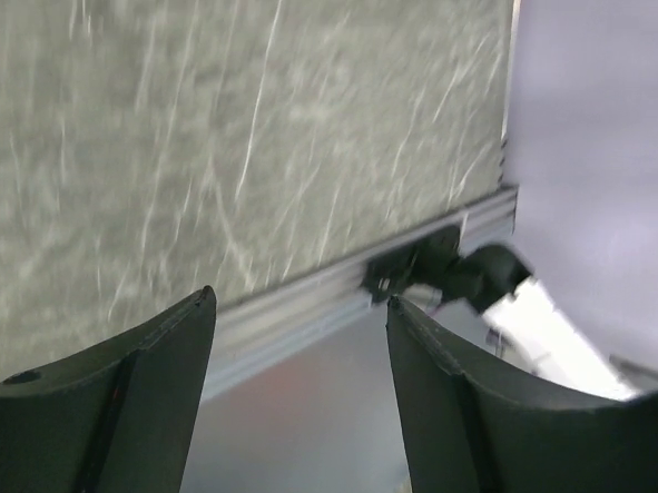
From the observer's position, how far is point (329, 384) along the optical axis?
587 mm

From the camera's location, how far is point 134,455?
8.5cm

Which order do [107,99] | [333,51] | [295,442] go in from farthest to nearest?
[295,442] > [333,51] > [107,99]

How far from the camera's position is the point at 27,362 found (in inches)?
13.04

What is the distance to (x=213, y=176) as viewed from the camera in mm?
395

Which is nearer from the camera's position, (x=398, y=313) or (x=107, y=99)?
(x=398, y=313)

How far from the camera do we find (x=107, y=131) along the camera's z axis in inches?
12.86

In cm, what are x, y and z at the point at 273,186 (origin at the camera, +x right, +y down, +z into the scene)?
(-5.7, -6.1, 44.3)

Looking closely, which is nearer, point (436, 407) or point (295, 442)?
point (436, 407)

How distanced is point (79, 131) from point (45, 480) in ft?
1.03

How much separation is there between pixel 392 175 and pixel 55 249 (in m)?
0.39

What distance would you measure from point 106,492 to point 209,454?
455 mm

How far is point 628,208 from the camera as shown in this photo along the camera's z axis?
678mm

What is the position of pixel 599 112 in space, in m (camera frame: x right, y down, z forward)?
(0.410, -0.202, 0.666)

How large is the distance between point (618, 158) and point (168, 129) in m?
0.65

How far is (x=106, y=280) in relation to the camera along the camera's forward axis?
1.168ft

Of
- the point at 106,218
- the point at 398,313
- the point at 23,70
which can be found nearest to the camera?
the point at 398,313

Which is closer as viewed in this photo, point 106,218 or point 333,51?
point 106,218

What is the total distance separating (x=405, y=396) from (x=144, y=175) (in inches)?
12.08

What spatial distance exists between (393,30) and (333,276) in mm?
293

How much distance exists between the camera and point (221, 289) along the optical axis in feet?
1.42

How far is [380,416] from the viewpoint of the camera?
0.70 meters

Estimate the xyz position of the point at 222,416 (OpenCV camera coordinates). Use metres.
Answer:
(-0.118, 0.189, 0.476)
